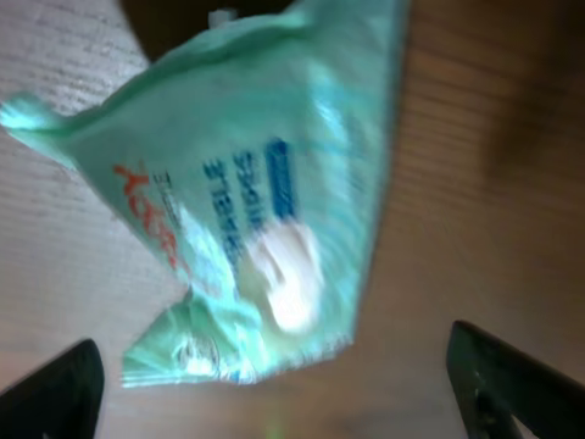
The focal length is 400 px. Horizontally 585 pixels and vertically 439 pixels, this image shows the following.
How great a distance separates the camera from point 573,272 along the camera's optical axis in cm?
15.0

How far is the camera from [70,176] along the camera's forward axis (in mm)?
112

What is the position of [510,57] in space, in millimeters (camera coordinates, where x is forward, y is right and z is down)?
(98, 52, -39)

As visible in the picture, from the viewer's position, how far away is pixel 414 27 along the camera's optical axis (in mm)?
92

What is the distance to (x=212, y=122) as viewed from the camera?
0.215ft

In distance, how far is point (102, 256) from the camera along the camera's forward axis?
0.439ft

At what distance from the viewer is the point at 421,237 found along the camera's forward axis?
0.135 m

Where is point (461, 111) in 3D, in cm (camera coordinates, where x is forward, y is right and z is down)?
(10.6, 4.4, -2.8)

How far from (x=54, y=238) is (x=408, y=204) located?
11.7 centimetres

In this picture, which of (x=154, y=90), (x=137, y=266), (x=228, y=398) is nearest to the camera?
(x=154, y=90)

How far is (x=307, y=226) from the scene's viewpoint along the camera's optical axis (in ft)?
0.274

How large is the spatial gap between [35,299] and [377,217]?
0.132 meters

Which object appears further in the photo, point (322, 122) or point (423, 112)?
point (423, 112)

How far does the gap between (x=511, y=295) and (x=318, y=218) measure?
0.366 ft

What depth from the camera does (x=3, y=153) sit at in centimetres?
10.5

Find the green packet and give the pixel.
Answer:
(240, 209)

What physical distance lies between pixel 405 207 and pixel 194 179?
7.7 centimetres

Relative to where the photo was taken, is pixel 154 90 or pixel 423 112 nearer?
pixel 154 90
